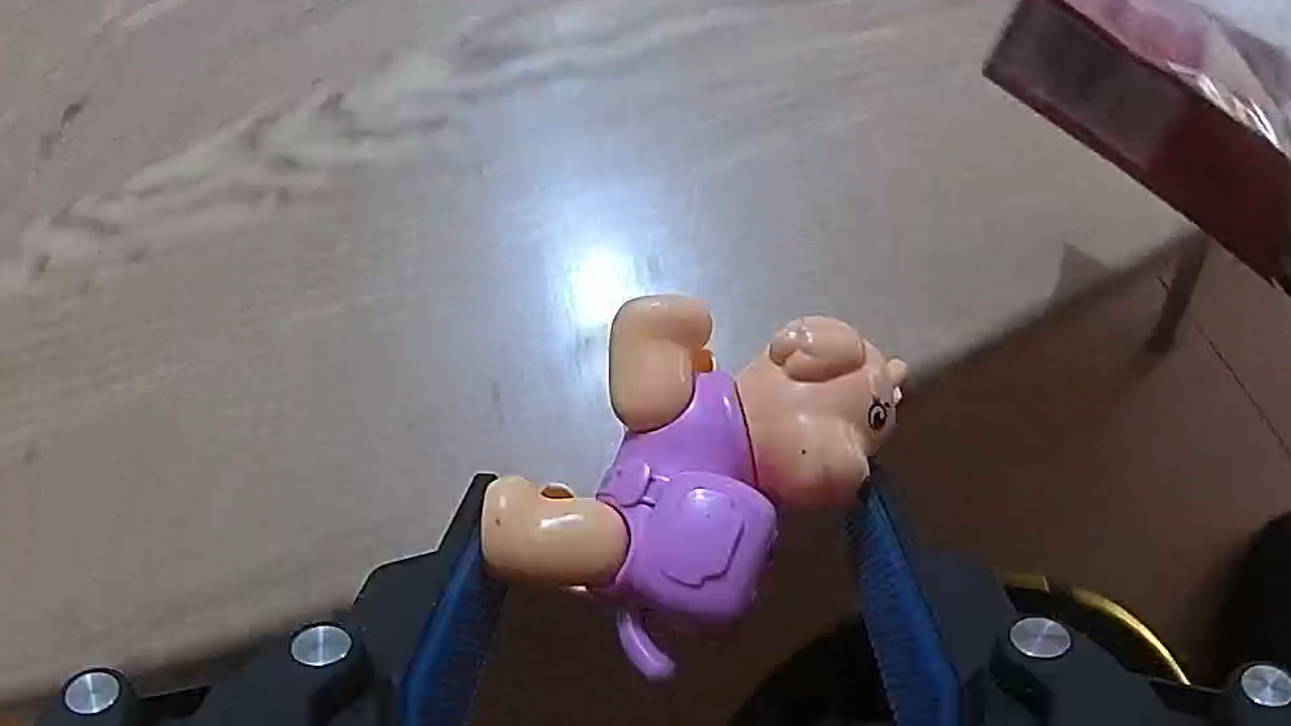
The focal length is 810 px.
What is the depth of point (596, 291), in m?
0.203
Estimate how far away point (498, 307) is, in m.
0.203
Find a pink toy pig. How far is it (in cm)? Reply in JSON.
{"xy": [678, 528], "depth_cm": 10.1}
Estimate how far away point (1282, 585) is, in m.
0.445
